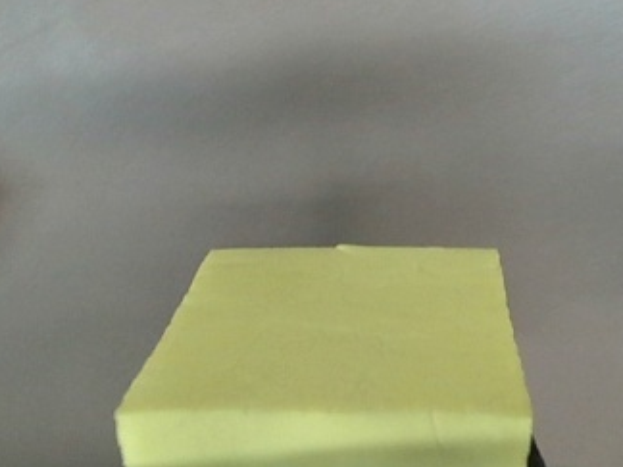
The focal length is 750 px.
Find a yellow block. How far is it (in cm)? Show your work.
Location: (323, 421)
Edges: (118, 427), (529, 427)
Size in the image = 529 − 118 = 411 px
Actual size ≈ 6.2 cm
Distance = focal length × actual size / size in the image = 750 × 6.2 / 411 = 11.3 cm
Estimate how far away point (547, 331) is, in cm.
29.6
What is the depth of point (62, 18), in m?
0.305
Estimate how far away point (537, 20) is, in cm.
27.7
